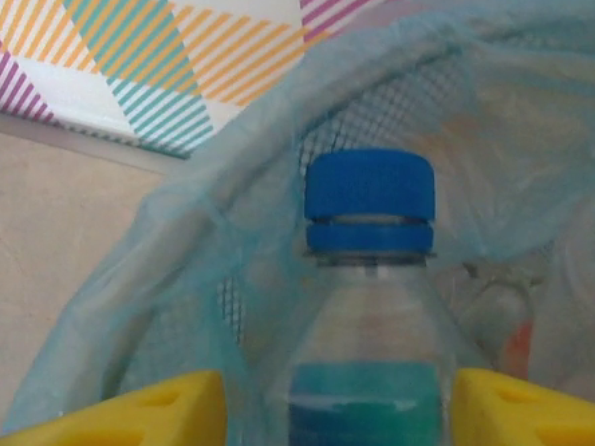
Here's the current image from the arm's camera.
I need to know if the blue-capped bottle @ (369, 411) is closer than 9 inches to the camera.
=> Yes.
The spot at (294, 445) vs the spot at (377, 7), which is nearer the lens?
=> spot at (294, 445)
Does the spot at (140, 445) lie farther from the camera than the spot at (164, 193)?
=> No.
